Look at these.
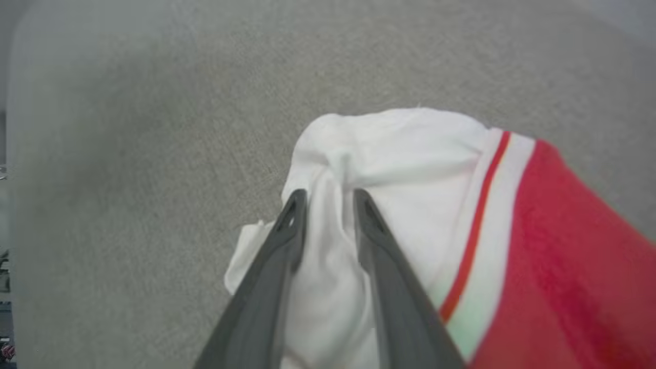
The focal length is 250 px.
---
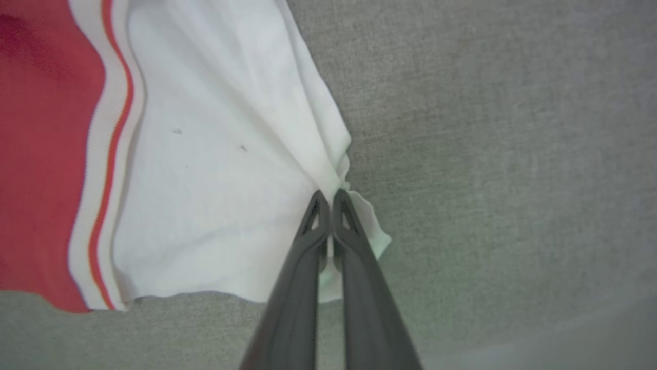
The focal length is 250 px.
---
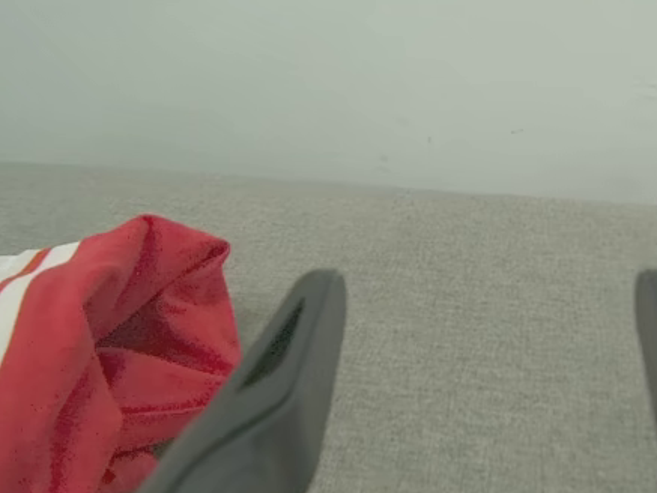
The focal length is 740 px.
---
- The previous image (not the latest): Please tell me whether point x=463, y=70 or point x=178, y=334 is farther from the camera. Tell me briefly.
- Comparing point x=463, y=70 with point x=178, y=334, the object at greater depth is point x=178, y=334.
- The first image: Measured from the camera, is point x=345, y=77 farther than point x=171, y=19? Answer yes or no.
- No.
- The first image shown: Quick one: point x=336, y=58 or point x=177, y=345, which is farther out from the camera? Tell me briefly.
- Given point x=177, y=345 and point x=336, y=58, the farther one from the lens is point x=336, y=58.
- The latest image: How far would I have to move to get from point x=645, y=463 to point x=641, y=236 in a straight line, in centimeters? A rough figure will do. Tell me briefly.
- The straight-line distance between point x=645, y=463 and point x=641, y=236 is 16 centimeters.
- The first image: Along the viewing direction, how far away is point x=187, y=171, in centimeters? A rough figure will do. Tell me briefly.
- The depth of point x=187, y=171 is 14 centimeters.
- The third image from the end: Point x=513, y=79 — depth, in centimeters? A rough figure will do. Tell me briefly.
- The depth of point x=513, y=79 is 15 centimeters.
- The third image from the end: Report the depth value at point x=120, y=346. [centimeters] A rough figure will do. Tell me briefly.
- Point x=120, y=346 sits 11 centimeters from the camera.
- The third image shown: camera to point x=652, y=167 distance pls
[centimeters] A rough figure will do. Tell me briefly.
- The distance between the lens and point x=652, y=167 is 54 centimeters.
